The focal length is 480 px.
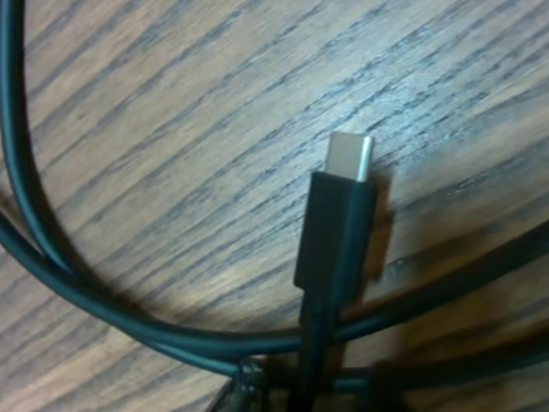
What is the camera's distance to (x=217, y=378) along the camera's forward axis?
0.109 m

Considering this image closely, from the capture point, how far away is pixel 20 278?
126 mm

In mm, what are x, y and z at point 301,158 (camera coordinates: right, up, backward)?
(6, 10, -103)

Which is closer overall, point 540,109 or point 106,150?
point 540,109

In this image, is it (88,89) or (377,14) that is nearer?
(377,14)

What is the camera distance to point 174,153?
0.370 ft

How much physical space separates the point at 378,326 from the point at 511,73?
0.057 m

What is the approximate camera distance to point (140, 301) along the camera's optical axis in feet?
0.376

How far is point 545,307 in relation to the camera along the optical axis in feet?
0.289

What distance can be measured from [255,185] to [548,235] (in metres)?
0.060

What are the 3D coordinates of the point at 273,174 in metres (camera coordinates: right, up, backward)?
(0.000, 0.007, -0.105)

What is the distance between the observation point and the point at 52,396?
123 millimetres

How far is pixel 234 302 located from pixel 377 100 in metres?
0.053

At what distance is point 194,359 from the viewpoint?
10.7 cm

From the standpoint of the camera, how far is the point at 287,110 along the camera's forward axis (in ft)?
0.342

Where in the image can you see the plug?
[339,234]

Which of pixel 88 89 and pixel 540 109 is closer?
pixel 540 109

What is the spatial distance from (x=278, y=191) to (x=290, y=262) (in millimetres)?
16
